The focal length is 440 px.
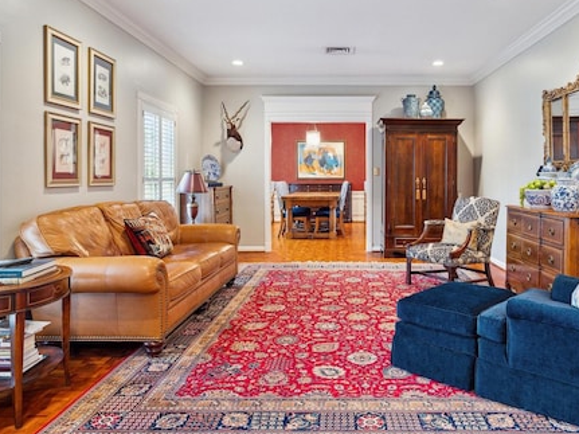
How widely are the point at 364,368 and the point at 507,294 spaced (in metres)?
1.00

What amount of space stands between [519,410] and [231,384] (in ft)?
5.04

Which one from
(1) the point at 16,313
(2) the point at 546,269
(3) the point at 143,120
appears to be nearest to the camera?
(1) the point at 16,313

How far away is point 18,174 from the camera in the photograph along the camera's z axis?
3145mm

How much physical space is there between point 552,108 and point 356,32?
2.16m

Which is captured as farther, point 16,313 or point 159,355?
point 159,355

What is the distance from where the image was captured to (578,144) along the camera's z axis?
3.59 metres

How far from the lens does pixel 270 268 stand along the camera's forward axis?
5.78 m

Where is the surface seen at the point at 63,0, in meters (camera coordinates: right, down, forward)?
(-1.75, -1.70, 3.58)

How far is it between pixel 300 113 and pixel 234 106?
1043 mm

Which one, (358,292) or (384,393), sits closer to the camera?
(384,393)

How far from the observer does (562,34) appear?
12.6 feet

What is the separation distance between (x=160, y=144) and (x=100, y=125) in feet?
4.19

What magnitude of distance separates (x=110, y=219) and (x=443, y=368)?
2.86 m

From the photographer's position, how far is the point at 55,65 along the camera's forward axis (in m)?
3.48

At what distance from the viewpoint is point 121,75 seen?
448 cm

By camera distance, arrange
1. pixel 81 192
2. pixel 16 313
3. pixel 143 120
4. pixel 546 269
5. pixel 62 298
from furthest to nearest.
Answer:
pixel 143 120 → pixel 81 192 → pixel 546 269 → pixel 62 298 → pixel 16 313

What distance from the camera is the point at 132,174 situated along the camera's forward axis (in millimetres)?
4769

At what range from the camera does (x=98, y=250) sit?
346 centimetres

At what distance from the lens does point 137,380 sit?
2665 mm

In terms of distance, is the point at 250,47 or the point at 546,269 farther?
the point at 250,47

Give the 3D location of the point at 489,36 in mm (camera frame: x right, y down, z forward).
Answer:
(2230, -2006, 4586)

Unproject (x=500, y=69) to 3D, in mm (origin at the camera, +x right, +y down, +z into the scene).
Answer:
(2766, -1939, 5397)
